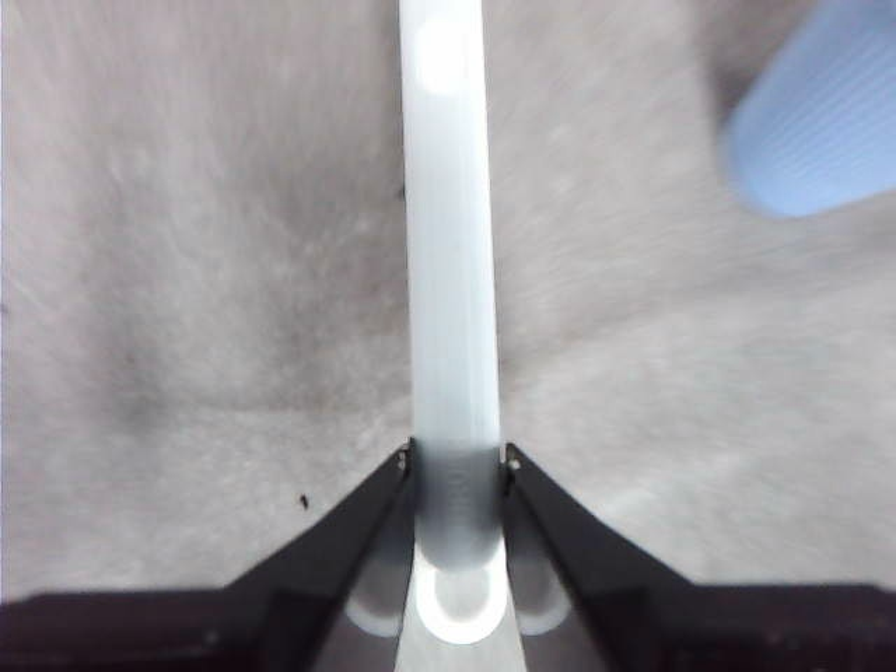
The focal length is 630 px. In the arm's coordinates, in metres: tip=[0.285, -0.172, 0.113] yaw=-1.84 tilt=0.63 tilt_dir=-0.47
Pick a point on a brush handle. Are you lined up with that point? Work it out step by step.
Brush handle: pixel (451, 279)
Going straight down, the gripper lands at: (458, 465)
Gap right in the picture ≈ -0.003 m
Gap up in the picture ≈ 0.034 m
Picture right, in the arm's axes = (cos(yaw), sin(yaw)) = (cos(-1.84), sin(-1.84)) = (-0.266, -0.964)
Picture up, in the arm's axes = (-sin(yaw), cos(yaw)) = (0.964, -0.266)
Move = gap right × picture right + gap up × picture up = -0.003 × (-0.266, -0.964) + 0.034 × (0.964, -0.266) = (0.034, -0.006) m
New position = tip + move = (0.285, -0.172) + (0.034, -0.006) = (0.319, -0.178) m
Distance to move = √(0.034² + (-0.006)²) = 0.035 m
Lined up (within 0.02 m)? 0.035 ≥ 0.02, so no
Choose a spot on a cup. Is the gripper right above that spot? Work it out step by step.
Cup: pixel (818, 119)
Going straight down, the gripper lands at: (458, 465)
Gap right in the picture ≈ 0.126 m
Gap up in the picture ≈ 0.115 m
Picture right, in the arm's axes = (cos(yaw), sin(yaw)) = (cos(-1.84), sin(-1.84)) = (-0.266, -0.964)
Picture up, in the arm's axes = (-sin(yaw), cos(yaw)) = (0.964, -0.266)
Move = gap right × picture right + gap up × picture up = 0.126 × (-0.266, -0.964) + 0.115 × (0.964, -0.266) = (0.077, -0.152) m
New position = tip + move = (0.285, -0.172) + (0.077, -0.152) = (0.362, -0.324) m
Distance to move = √(0.077² + (-0.152)²) = 0.170 m
Lined up (within 0.02 m)? 0.170 ≥ 0.02, so no
